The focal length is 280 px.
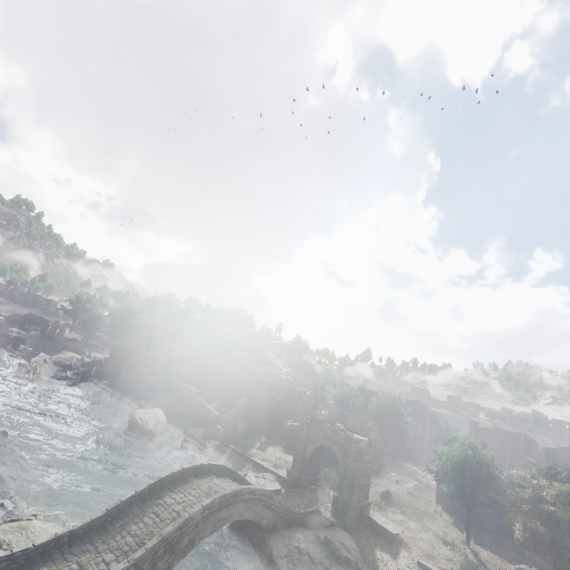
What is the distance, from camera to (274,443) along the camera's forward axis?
40688mm

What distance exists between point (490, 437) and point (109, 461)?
233 feet

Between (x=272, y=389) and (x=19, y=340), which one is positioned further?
(x=19, y=340)

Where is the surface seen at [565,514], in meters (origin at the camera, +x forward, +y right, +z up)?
(19.39, 19.12, -15.60)

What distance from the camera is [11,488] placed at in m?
17.4

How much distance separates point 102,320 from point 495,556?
292ft

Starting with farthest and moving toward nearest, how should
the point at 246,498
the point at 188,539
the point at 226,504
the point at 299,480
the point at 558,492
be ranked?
the point at 299,480, the point at 558,492, the point at 246,498, the point at 226,504, the point at 188,539

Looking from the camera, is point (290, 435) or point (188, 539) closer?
point (188, 539)

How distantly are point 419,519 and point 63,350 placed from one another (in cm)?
6899

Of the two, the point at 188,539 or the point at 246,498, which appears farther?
the point at 246,498

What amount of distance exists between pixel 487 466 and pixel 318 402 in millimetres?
28623

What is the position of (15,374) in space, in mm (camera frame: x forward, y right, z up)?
(42438, -40117, -13328)

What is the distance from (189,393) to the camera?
45.0 meters

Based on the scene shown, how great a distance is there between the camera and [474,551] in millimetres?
24828

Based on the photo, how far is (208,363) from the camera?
6381cm

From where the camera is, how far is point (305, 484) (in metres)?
28.4

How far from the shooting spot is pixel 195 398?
43531mm

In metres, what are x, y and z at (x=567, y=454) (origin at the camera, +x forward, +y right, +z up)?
(56.69, 56.24, -33.75)

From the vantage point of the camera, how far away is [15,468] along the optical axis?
19.8 m

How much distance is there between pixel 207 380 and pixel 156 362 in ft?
39.6

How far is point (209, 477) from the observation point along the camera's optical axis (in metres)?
18.8

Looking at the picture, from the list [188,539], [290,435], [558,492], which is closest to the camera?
[188,539]

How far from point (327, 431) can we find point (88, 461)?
22.6 metres
